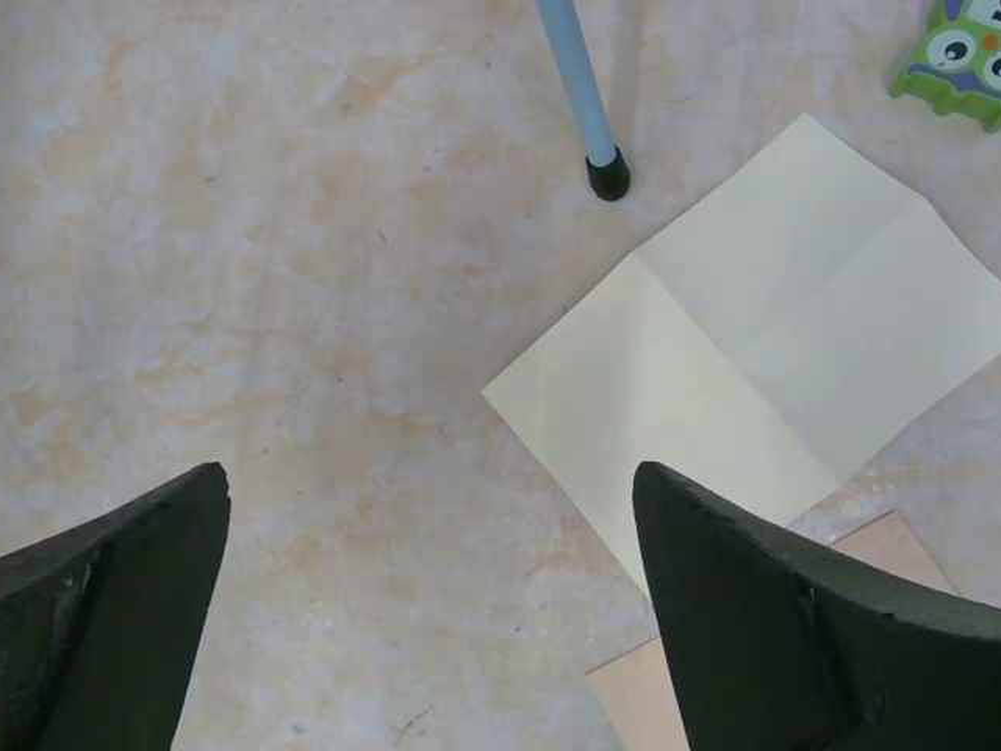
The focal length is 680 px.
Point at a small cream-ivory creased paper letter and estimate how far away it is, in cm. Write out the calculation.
Position in the image: (754, 337)
Edge pixels: (573, 501), (933, 208)
Size in pixels = sqrt((933 - 573)^2 + (501 - 208)^2) = 464 px
Physical size ≈ 21.2 cm
Depth = focal length * physical size / size in pixels = 680 * 21.2 / 464 = 31.1 cm
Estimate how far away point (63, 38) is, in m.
0.477
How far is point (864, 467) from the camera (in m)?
0.302
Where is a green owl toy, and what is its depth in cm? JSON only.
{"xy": [989, 55], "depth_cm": 28.3}
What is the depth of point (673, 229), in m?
0.336
